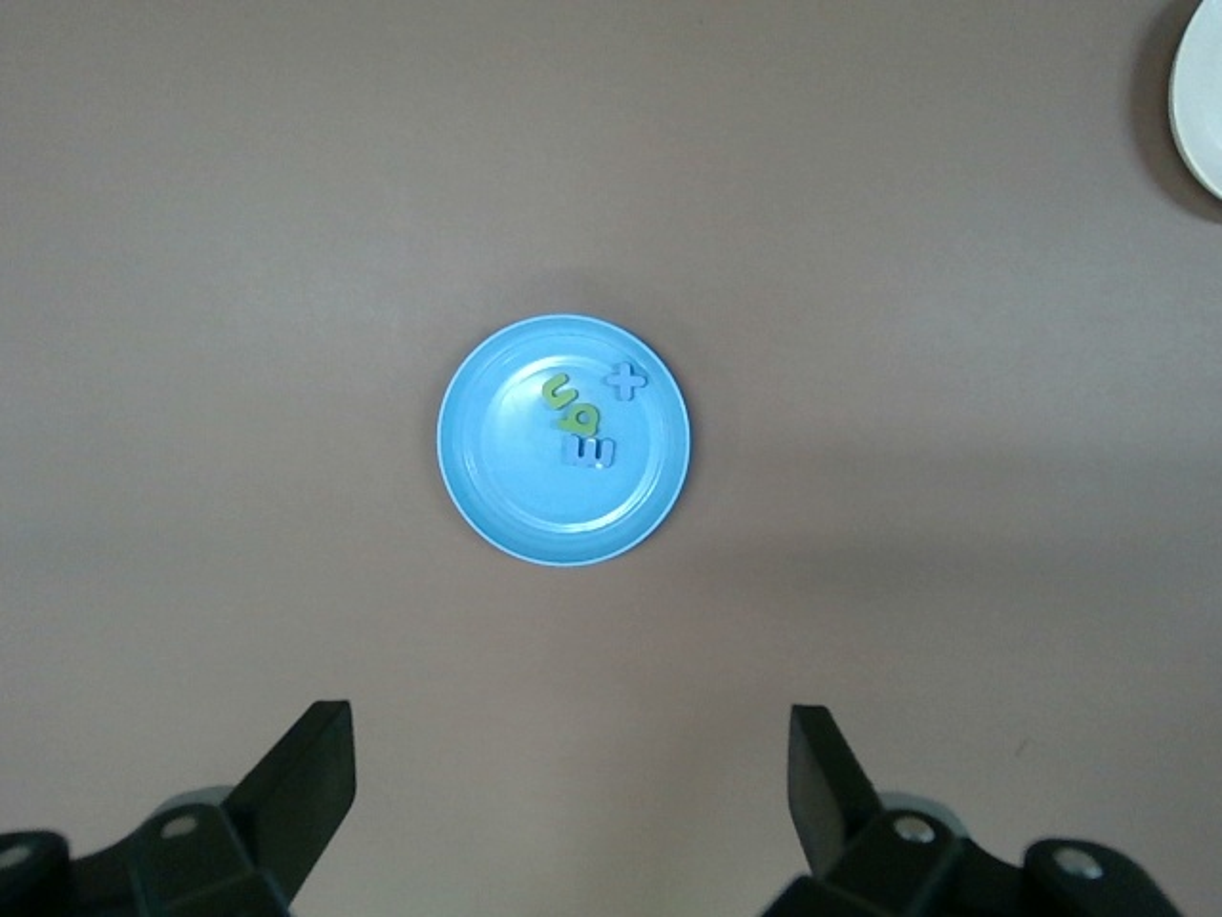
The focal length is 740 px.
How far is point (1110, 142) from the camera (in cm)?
57.1
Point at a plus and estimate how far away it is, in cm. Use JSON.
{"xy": [621, 381], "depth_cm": 59.4}
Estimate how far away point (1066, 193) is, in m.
0.577
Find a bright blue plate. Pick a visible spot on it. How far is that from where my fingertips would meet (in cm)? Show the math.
Where the fingertips would meet: at (570, 746), depth ≈ 16.4 cm
Bright blue plate: at (562, 425), depth ≈ 60.1 cm
Ahead = object depth − fingertip depth = 60.1 − 16.4 = 43.7 cm
Right of the fingertips ≈ -3.4 cm
Down from the fingertips ≈ -9.6 cm
Total distance = √(ahead² + right² + down²) = √(43.7² + (-3.4)² + (-9.6)²) = 44.9 cm
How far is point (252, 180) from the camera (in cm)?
58.7
